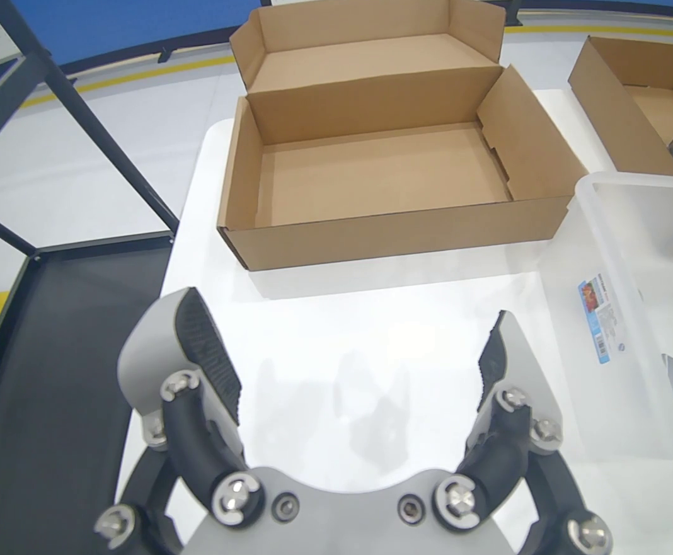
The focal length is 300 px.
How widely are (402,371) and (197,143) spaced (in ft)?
4.48

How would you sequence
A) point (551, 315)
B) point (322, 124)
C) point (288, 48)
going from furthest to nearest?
point (288, 48), point (322, 124), point (551, 315)

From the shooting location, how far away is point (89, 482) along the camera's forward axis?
37.3 cm

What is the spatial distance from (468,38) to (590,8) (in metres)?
2.09

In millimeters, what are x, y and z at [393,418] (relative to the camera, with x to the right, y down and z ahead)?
(45, 111, 229)

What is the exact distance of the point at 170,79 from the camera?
1552 millimetres

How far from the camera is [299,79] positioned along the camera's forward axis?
0.38 m

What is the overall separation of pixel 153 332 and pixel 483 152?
0.40m

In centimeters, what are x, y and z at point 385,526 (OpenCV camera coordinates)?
(1.0, 5.0, 5.5)

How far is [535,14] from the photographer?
1669mm

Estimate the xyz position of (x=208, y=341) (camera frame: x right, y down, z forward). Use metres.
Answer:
(-0.044, 0.022, 0.102)

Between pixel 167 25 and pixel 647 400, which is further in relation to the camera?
pixel 167 25

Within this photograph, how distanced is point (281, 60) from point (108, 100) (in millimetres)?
1623

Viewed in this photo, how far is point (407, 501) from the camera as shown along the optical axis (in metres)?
0.06

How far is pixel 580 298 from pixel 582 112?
0.34 meters

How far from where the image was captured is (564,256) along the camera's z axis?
9.46 inches

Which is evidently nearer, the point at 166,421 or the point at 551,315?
the point at 166,421

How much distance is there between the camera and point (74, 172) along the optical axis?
1.24 meters

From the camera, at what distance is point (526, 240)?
29.5 centimetres

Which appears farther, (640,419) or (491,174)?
(491,174)

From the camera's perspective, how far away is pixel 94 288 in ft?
1.82

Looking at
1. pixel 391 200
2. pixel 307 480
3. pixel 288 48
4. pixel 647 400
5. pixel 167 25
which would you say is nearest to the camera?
pixel 647 400

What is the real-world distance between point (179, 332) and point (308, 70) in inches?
16.68
